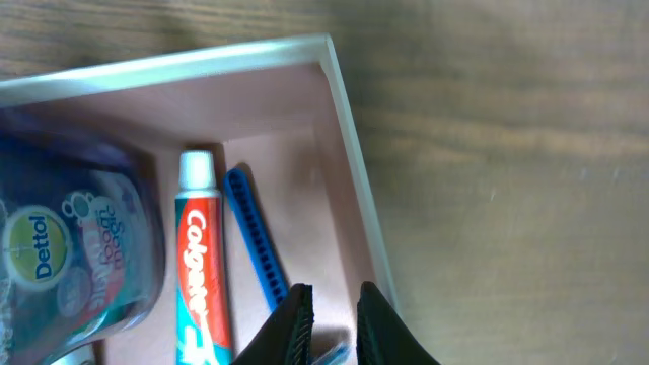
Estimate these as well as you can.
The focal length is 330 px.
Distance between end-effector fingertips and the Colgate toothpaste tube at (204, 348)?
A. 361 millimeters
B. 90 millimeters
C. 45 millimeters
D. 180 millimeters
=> B.
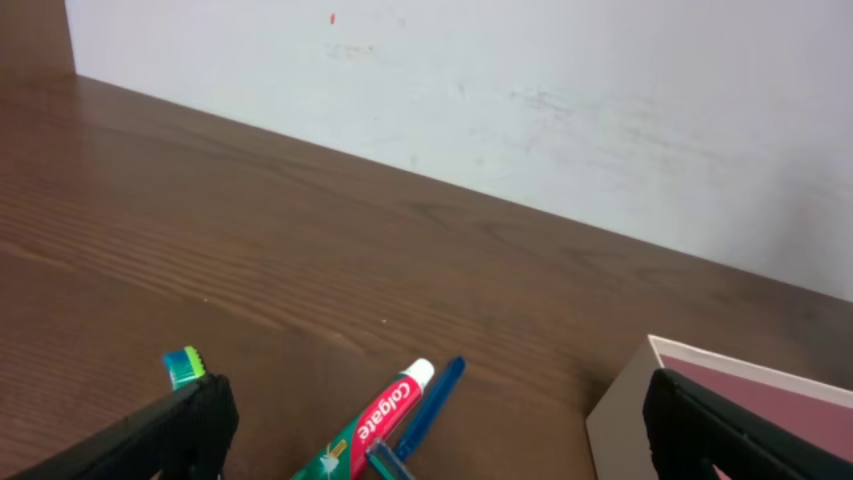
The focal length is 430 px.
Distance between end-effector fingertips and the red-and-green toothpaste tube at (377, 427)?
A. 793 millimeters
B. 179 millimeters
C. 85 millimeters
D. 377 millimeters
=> B.
